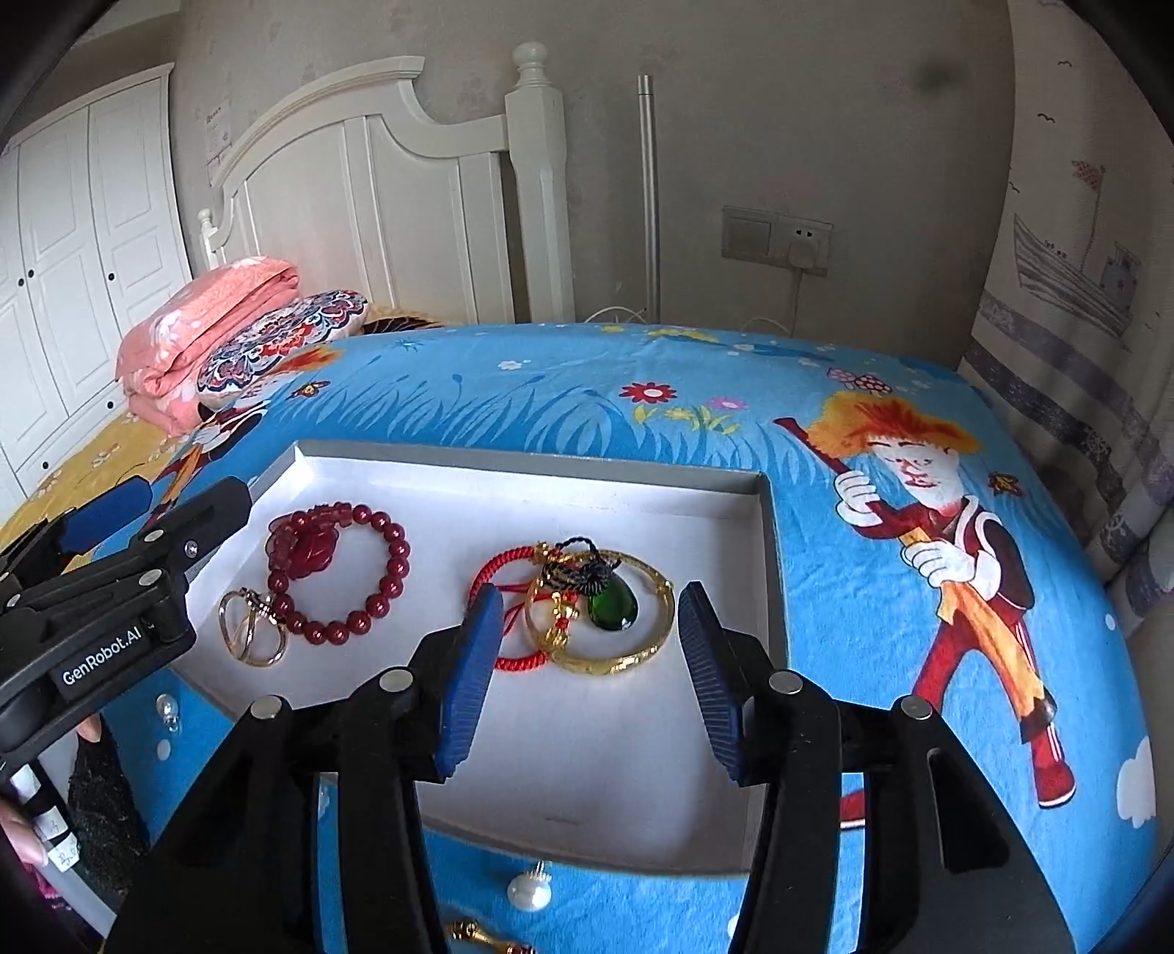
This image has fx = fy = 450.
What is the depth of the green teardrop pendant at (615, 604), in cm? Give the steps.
True size: about 2.1 cm
Endpoints: (596, 626), (630, 589)
Size in the image = sqrt((630 - 596)^2 + (626 - 589)^2) = 50 px
Distance = focal length * true size / size in the image = 450 * 2.1 / 50 = 18.9 cm
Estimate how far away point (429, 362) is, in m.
0.40
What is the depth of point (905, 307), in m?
0.55
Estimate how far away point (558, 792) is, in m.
0.13
